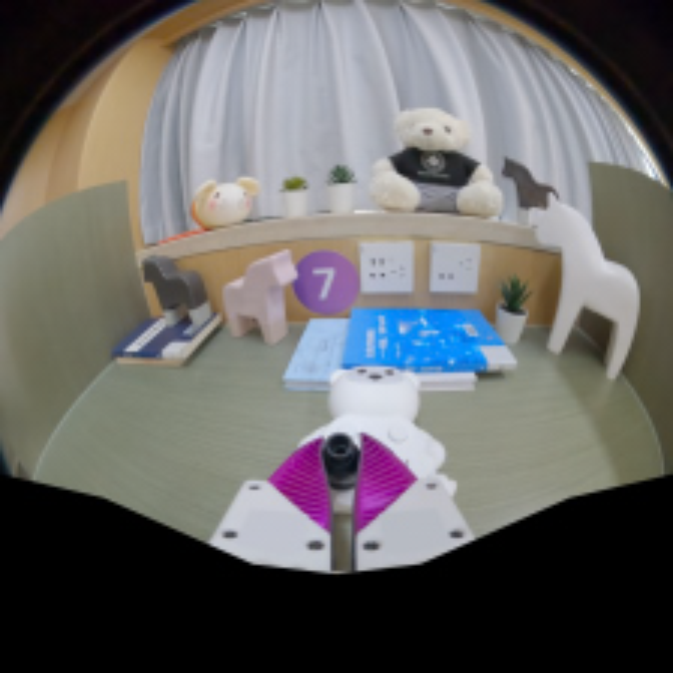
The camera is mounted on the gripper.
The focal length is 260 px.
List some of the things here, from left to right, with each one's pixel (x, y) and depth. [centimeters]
dark blue book: [157, 341], 41.8 cm
dark gray horse figurine: [175, 289], 41.6 cm
plush animal toy: [214, 205], 45.0 cm
pink horse figurine: [259, 295], 39.2 cm
potted succulent plant: [295, 190], 49.7 cm
light blue book: [319, 353], 37.1 cm
purple round sign: [325, 280], 44.7 cm
potted succulent plant: [341, 181], 44.8 cm
white teddy bear: [383, 404], 22.0 cm
white wall socket: [386, 268], 41.6 cm
blue book: [416, 341], 35.6 cm
plush animal toy: [431, 172], 39.3 cm
white wall socket: [455, 268], 39.6 cm
potted succulent plant: [512, 316], 35.4 cm
dark gray horse figurine: [533, 193], 36.0 cm

